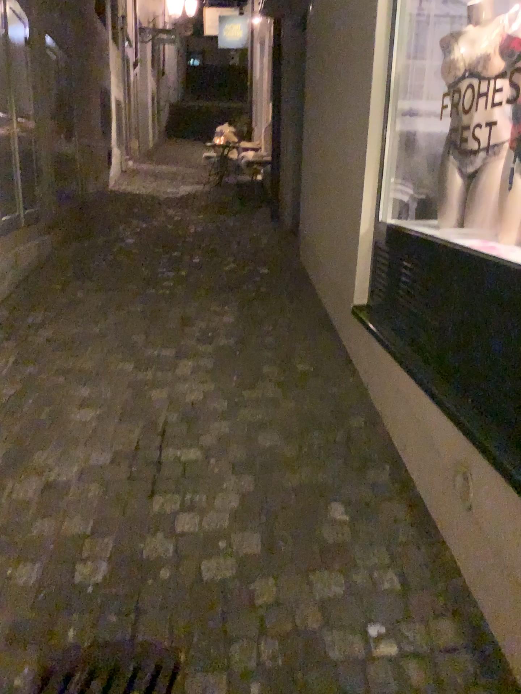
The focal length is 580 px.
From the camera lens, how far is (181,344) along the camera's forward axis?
3561 millimetres

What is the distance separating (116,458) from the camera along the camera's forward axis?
2.38 metres

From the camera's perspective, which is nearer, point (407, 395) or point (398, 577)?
point (398, 577)

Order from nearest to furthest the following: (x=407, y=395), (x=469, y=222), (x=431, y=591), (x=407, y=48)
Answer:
1. (x=431, y=591)
2. (x=407, y=395)
3. (x=469, y=222)
4. (x=407, y=48)

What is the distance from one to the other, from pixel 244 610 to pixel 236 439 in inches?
36.5

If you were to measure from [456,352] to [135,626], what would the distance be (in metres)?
1.31

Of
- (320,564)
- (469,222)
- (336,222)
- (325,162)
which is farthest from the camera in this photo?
(325,162)

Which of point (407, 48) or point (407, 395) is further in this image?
point (407, 48)

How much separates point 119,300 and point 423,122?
7.97 ft

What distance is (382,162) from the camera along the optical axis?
117 inches

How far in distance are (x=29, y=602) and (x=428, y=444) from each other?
53.4 inches

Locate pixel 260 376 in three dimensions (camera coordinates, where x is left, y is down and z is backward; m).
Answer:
(-0.01, 0.20, -3.13)

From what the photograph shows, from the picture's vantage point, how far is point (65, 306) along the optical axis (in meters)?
4.04

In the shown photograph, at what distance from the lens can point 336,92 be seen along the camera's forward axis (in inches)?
140

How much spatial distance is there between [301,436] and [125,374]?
111 centimetres

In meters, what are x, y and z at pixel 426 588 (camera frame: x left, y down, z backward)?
(-0.50, 0.75, -1.73)

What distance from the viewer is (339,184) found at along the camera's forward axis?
3.43 meters

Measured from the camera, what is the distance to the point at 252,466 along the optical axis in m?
2.33

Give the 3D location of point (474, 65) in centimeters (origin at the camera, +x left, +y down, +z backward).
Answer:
(-83, -106, -223)

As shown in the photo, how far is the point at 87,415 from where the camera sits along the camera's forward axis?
2695 mm

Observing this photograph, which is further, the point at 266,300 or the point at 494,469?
the point at 266,300

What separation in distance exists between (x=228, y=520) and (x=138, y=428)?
763mm

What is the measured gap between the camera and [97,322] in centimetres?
381
